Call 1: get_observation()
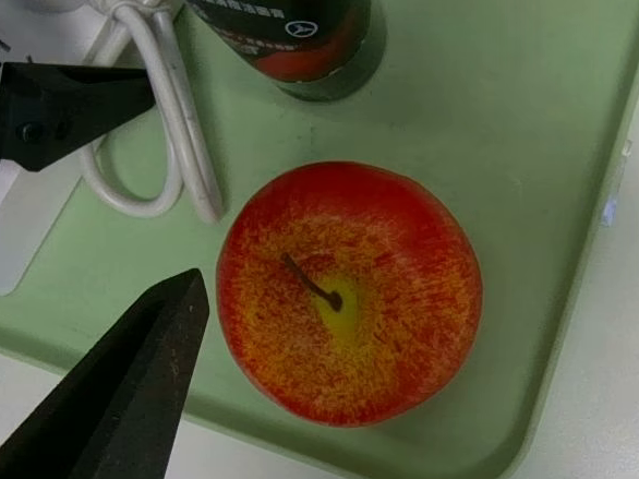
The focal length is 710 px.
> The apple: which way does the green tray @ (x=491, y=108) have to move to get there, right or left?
left
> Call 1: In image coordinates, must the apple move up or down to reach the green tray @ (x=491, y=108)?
up
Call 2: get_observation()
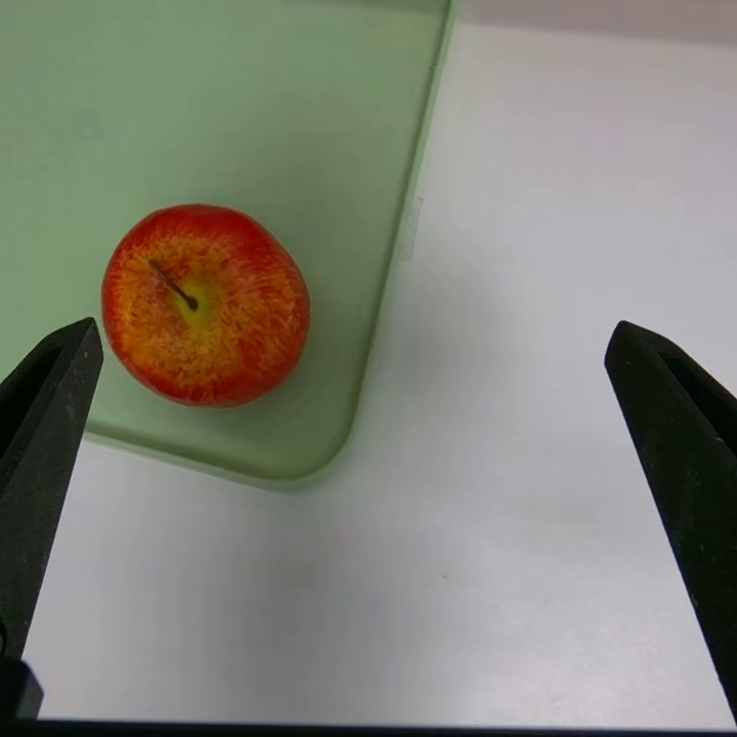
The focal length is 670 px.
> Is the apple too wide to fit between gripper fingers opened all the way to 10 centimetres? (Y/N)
N
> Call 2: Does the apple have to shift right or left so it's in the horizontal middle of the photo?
right
